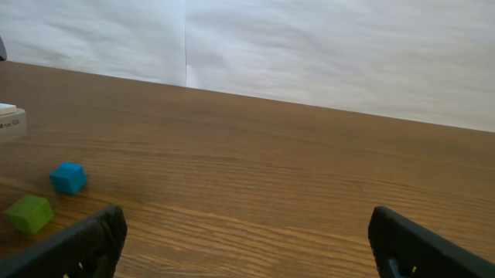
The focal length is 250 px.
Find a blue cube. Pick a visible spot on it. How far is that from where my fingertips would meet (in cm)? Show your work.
Where the fingertips would meet: at (247, 219), depth ≈ 9.9 cm
Blue cube: at (69, 177), depth ≈ 31.1 cm
Forward = object depth - fingertip depth = 31.1 - 9.9 = 21.2 cm
Right of the fingertips ≈ -21.9 cm
Down from the fingertips ≈ 1.4 cm
Distance = √(forward² + right² + down²) = √(21.2² + (-21.9)² + 1.4²) = 30.5 cm
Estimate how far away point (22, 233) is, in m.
0.266
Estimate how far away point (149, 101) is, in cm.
56.3
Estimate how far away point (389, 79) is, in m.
0.566
